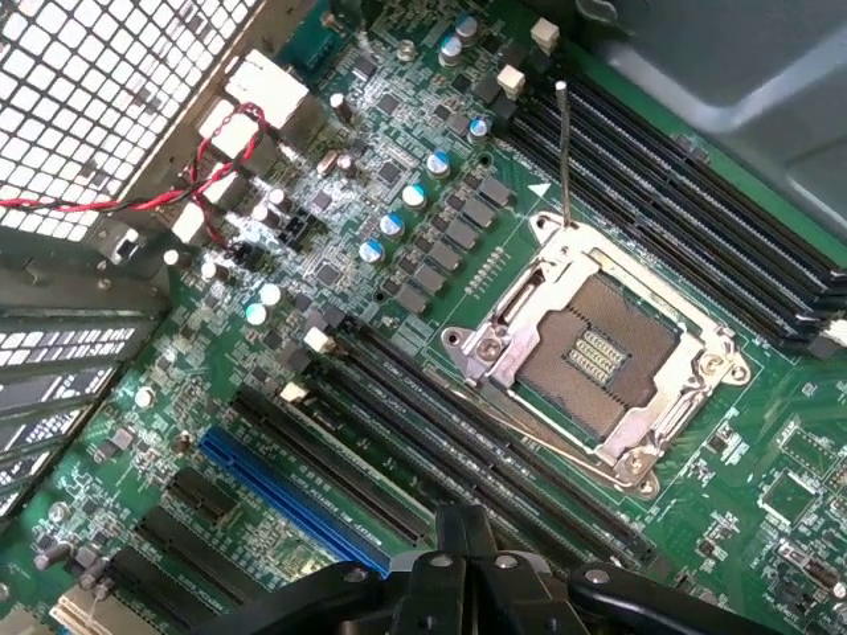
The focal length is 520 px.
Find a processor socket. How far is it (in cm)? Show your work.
Position in the image: (589, 336)
Edge pixels: (505, 293), (685, 426)
Span in pixels = √((685 - 505)² + (426 - 293)²) = 224 px
True span ≈ 8.4 cm
Depth = focal length × true span / span in pixels = 520 × 8.4 / 224 = 19.5 cm
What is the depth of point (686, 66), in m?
0.180
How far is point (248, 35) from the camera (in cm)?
17.0
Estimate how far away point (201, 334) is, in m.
0.206
